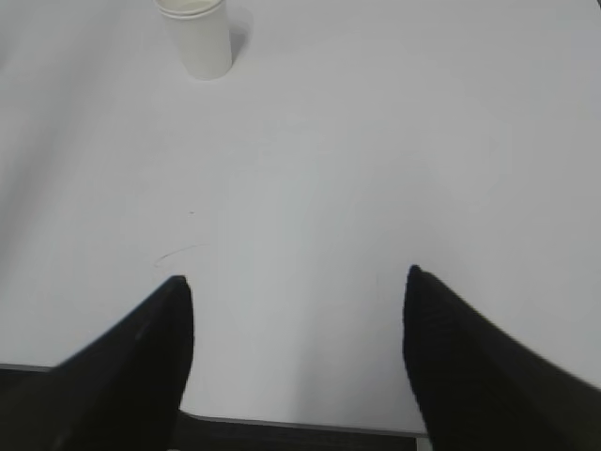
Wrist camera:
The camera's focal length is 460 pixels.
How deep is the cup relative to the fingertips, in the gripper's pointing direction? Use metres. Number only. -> 0.384
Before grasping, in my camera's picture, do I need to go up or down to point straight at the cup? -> up
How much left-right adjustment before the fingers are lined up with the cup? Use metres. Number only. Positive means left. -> 0.089
